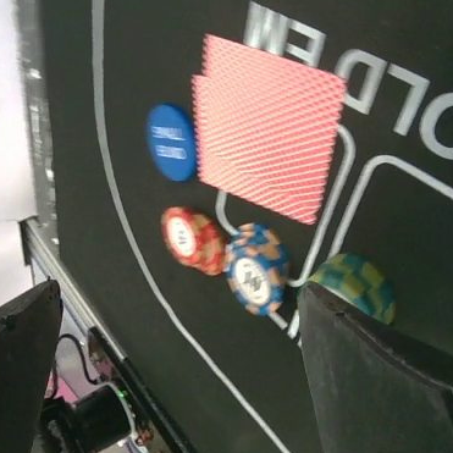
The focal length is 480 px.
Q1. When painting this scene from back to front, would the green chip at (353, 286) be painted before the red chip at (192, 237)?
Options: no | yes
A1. no

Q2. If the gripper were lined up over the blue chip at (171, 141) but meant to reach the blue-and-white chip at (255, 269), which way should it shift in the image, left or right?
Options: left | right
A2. right

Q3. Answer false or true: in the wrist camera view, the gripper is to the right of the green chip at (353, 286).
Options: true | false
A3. false

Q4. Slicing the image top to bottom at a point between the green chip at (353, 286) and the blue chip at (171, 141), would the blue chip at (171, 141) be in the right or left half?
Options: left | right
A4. left

